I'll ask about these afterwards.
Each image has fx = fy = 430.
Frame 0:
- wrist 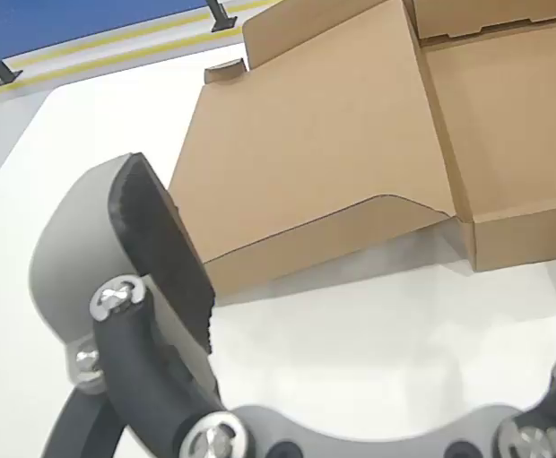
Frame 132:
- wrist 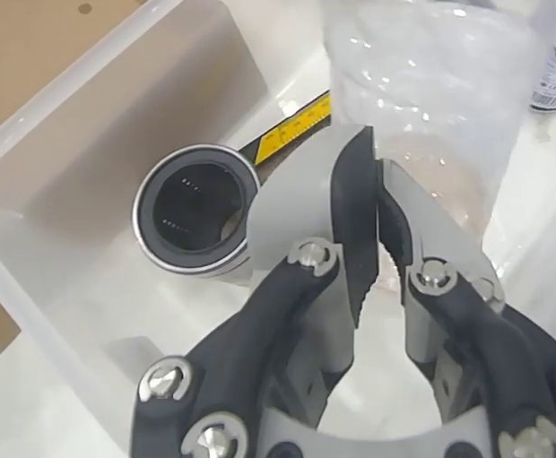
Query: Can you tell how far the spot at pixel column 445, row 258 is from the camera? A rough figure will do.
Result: The depth is 9 centimeters.
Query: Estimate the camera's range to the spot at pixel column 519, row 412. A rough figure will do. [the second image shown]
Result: 6 centimeters.
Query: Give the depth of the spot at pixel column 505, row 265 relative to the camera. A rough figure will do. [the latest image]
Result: The camera is 21 centimeters from the spot at pixel column 505, row 265.
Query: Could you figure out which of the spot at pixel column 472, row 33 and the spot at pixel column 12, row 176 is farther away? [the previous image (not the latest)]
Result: I think the spot at pixel column 12, row 176.
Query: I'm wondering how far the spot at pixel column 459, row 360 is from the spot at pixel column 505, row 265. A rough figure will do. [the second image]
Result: It's about 15 centimeters.
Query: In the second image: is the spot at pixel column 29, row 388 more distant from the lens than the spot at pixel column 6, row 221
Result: Yep.
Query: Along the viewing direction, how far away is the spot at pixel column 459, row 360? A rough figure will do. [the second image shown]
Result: 8 centimeters, roughly.
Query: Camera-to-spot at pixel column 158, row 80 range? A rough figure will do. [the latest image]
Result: 20 centimeters from the camera.
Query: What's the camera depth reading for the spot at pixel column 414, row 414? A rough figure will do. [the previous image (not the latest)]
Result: Close to 27 centimeters.
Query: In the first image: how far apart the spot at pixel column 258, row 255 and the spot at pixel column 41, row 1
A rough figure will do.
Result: ~299 centimeters
